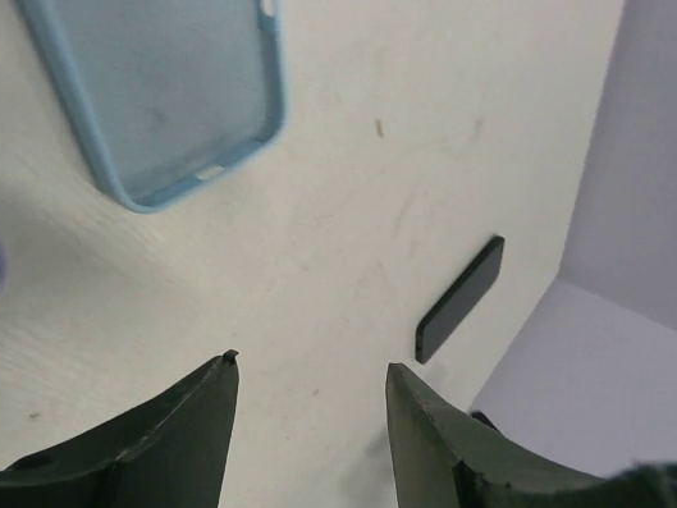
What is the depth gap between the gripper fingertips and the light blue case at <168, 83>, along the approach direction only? 7.8 cm
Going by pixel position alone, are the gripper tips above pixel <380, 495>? yes
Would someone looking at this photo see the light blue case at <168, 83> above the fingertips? yes
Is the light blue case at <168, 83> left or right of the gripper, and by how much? 4.7 cm to the left
